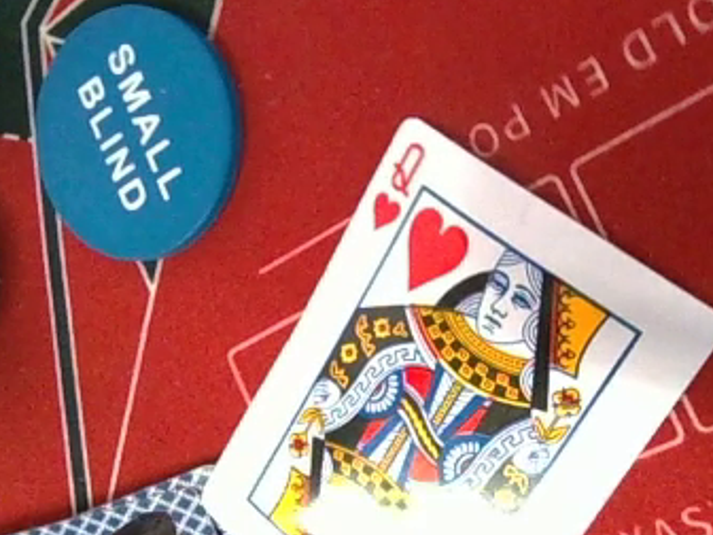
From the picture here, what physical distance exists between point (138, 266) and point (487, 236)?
7.5cm

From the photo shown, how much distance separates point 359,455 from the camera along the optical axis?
14.6cm

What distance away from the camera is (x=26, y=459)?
0.193 metres

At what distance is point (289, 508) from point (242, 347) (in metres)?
0.031

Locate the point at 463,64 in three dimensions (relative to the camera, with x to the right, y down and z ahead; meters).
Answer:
(0.017, -0.033, 0.133)

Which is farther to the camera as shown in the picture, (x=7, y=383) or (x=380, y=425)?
(x=7, y=383)

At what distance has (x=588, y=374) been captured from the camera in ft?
0.413

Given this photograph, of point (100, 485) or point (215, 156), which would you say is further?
point (100, 485)

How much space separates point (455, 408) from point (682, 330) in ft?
0.129

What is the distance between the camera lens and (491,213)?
0.132m

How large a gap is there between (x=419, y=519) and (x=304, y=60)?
82mm

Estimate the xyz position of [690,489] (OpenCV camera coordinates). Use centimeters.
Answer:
(5.0, 3.4, 12.0)

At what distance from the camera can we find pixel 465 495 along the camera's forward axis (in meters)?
0.138

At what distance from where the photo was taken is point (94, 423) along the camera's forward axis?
18.1 cm

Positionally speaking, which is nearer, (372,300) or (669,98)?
(669,98)

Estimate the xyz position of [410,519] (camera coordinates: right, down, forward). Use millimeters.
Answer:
(9, 43, 143)

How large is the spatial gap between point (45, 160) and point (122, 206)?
0.073 ft

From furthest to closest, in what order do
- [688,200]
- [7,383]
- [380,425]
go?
[7,383]
[380,425]
[688,200]

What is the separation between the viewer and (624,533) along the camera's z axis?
0.126m

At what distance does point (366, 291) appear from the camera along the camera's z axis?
5.70 inches

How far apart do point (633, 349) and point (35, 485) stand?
5.39 inches

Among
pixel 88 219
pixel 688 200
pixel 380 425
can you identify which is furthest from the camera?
pixel 88 219

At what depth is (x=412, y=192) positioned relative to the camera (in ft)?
0.454
